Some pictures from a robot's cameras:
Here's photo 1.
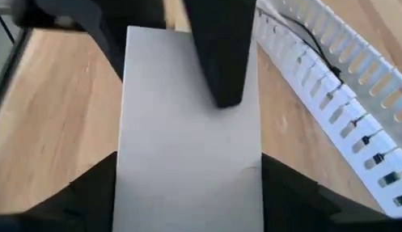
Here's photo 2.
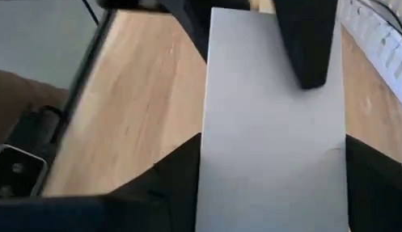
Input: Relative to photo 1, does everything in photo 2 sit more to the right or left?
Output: right
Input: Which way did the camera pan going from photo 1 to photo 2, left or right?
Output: left
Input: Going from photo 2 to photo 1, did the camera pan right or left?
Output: right
